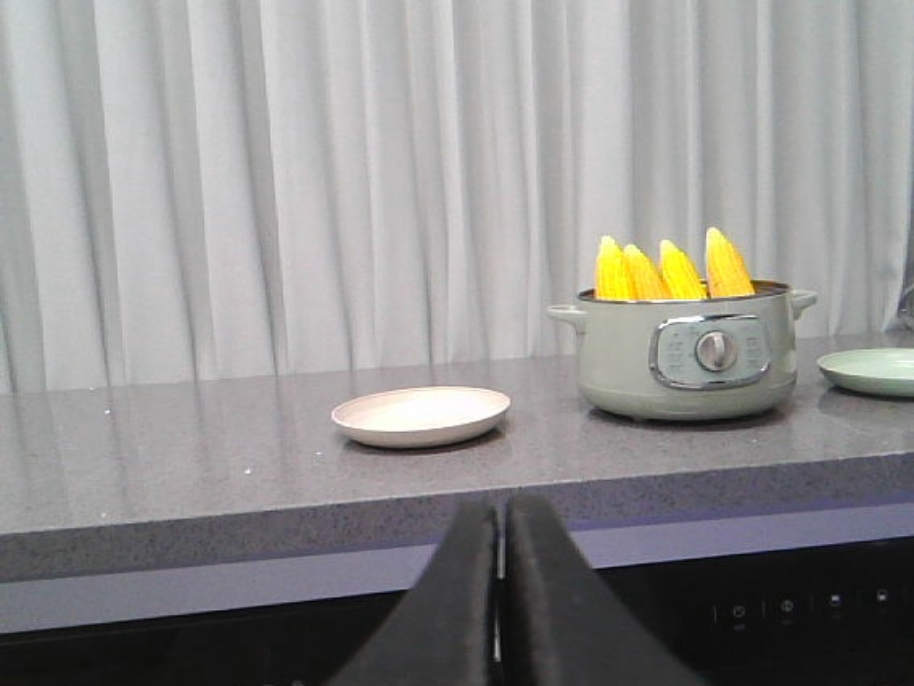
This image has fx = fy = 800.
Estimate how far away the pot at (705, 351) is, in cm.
83.3
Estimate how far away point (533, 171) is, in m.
1.246
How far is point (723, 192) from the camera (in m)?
1.319
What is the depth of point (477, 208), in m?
1.278
